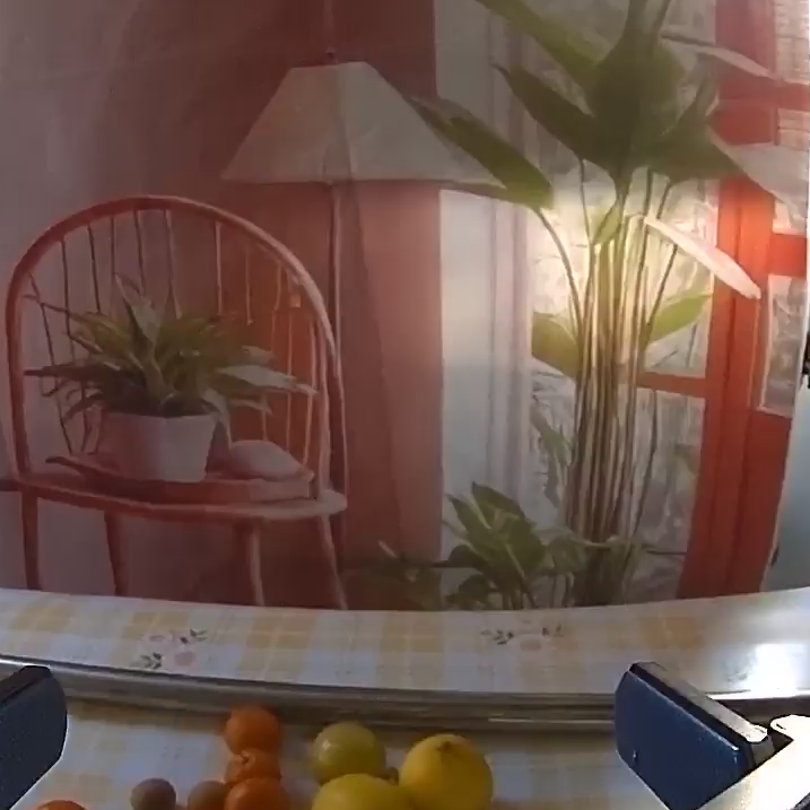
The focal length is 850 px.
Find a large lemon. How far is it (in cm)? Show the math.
Location: (445, 777)
Endpoints: (410, 801), (487, 762)
Size in pixels = sqrt((487 - 410)**2 + (801 - 762)**2) = 86 px
Actual size ~ 4.9 cm
Distance = focal length * actual size / size in pixels = 850 * 4.9 / 86 = 48.4 cm
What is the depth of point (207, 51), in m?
0.788
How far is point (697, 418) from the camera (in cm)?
84.0
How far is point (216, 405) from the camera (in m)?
0.959
